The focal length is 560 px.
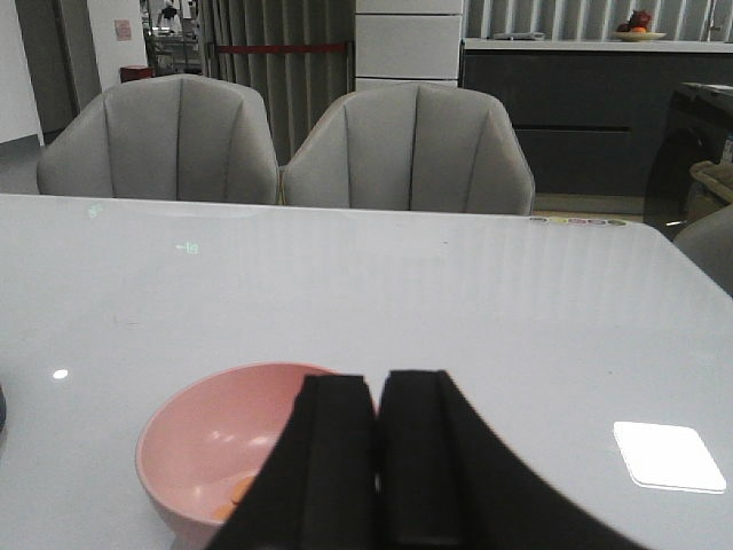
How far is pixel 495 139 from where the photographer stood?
1.070m

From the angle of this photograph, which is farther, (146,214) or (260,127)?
(260,127)

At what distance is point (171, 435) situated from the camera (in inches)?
13.23

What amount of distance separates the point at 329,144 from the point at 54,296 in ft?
2.108

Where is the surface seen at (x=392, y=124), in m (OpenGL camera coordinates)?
(0.059, 0.282, -1.158)

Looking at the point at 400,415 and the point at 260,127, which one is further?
the point at 260,127

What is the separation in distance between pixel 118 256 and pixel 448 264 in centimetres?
41.4

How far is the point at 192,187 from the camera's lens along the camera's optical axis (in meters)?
1.209

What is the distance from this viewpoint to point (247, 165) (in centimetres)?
112.0

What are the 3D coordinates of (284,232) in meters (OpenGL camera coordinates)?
(-0.112, 0.042, -0.801)

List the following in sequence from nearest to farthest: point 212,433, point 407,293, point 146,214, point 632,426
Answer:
1. point 212,433
2. point 632,426
3. point 407,293
4. point 146,214

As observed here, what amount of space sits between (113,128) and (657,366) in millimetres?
1095

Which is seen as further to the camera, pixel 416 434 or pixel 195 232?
pixel 195 232

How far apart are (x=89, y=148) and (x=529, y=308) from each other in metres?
0.963

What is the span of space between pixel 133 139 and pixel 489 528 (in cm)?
125.9

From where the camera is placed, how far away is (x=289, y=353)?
19.74 inches

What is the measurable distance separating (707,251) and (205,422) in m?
0.691

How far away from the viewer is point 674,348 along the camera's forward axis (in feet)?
1.698

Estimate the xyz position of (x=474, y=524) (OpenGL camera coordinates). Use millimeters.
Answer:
(14, -32, -70)

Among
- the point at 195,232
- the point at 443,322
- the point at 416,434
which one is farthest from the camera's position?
the point at 195,232

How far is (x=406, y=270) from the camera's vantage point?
673 mm

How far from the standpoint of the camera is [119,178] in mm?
1192

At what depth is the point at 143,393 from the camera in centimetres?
44.8
